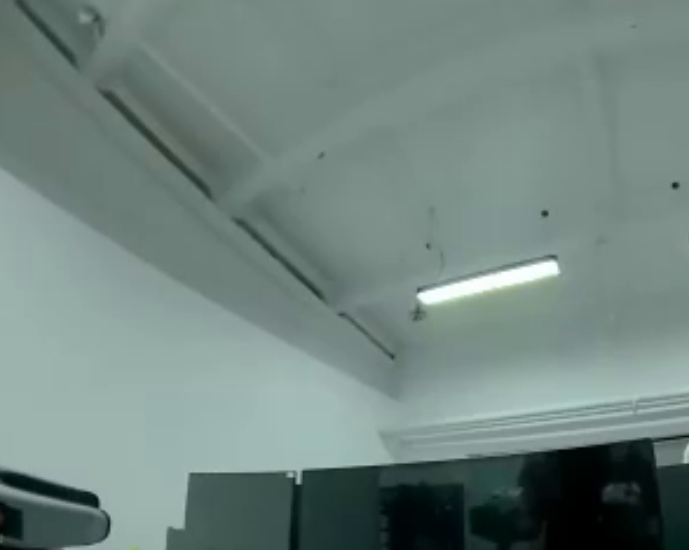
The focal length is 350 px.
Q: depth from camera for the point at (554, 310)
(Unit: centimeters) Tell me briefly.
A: 344cm.
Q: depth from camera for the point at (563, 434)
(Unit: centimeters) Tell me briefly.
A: 281cm.
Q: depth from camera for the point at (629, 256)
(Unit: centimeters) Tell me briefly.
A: 263cm.
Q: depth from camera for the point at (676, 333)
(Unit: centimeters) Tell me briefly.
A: 245cm.
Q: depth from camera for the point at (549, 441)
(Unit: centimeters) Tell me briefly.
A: 290cm.
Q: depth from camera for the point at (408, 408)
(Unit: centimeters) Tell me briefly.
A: 424cm.
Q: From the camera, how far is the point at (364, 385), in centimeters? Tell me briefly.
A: Around 411cm.
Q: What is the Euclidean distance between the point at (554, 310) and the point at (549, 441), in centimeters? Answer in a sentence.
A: They're about 148cm apart.
